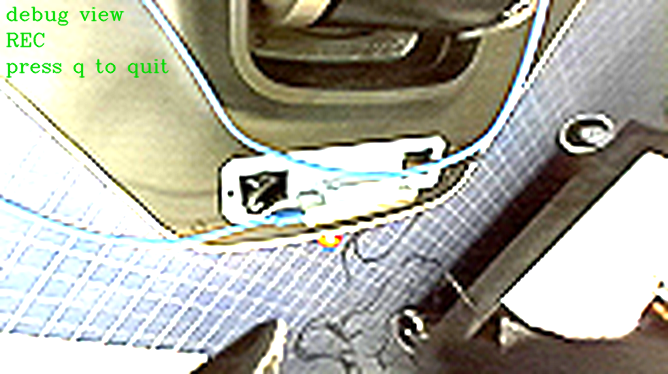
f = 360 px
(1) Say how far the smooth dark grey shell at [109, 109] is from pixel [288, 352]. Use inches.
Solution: 36.7 inches
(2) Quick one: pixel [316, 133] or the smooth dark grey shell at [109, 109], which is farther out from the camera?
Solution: pixel [316, 133]
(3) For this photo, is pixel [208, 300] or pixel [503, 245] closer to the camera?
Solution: pixel [208, 300]
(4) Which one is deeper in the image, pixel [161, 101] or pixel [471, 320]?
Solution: pixel [471, 320]
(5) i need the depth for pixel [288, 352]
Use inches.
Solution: 39.6 inches
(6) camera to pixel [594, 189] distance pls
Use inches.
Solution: 37.5 inches
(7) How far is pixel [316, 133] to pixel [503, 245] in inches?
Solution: 48.9 inches
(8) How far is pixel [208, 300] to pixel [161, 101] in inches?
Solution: 24.8 inches
